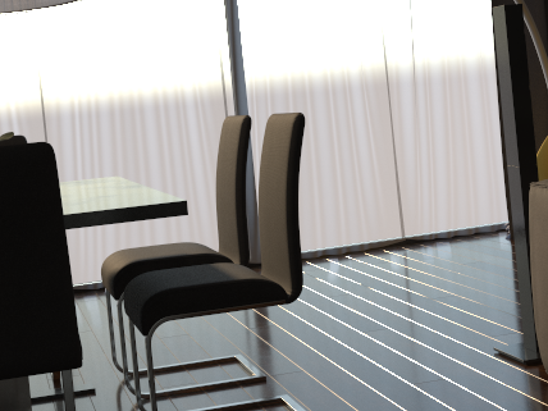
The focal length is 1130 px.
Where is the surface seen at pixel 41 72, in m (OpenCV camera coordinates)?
(-1.33, -0.76, 6.39)

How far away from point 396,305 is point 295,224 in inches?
79.2

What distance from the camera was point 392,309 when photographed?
5.24 m

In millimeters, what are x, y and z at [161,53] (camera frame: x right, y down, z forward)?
(-669, -911, 6675)

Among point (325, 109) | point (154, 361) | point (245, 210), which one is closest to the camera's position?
point (245, 210)

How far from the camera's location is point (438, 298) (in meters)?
5.38

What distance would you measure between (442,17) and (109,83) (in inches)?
87.7

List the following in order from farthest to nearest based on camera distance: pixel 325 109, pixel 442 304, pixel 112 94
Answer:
1. pixel 325 109
2. pixel 112 94
3. pixel 442 304

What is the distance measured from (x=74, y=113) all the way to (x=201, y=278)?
320 cm

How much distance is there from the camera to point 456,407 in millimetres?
3582

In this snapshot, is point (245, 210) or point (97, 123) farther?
point (97, 123)

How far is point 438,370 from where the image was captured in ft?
13.3

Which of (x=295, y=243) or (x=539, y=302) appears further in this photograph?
(x=539, y=302)

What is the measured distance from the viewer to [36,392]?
424 centimetres

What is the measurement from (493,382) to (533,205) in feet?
2.02

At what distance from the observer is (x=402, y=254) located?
6911 mm

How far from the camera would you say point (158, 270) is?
146 inches

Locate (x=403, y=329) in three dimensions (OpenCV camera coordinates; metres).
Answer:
(0.54, 0.52, 4.78)

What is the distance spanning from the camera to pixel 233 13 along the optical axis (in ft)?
22.4

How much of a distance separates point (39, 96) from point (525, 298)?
10.9ft

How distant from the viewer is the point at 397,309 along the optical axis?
5.23m

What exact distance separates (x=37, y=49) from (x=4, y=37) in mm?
196

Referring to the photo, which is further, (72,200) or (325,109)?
(325,109)
